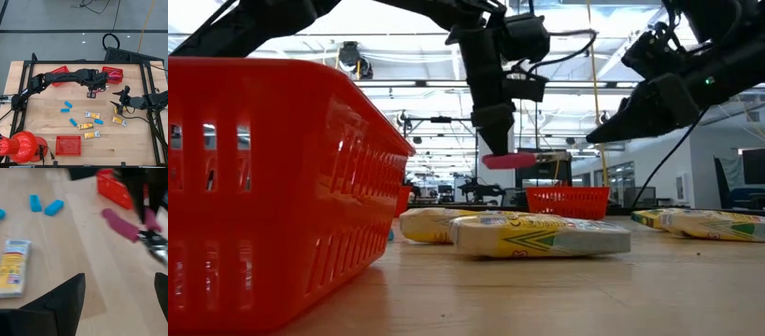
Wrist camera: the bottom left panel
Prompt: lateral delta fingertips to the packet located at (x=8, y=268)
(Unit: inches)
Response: 5.6 in left

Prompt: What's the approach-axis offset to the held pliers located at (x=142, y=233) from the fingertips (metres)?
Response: 0.083 m

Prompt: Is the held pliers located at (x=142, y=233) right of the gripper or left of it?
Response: right

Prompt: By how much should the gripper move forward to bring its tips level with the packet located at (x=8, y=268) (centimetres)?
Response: 8.6 cm

